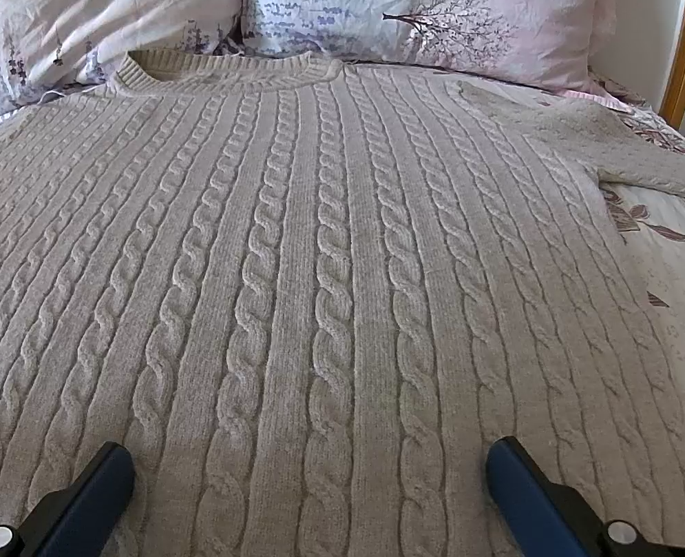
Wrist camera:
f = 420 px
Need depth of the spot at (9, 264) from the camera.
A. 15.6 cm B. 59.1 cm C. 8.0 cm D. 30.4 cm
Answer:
A
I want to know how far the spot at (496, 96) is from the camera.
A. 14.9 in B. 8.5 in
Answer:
A
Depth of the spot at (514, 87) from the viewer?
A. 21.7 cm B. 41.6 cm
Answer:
B
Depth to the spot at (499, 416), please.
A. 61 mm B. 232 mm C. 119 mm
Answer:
C
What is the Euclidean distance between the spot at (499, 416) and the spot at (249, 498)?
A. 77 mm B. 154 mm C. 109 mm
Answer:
A
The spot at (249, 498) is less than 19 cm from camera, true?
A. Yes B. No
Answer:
A
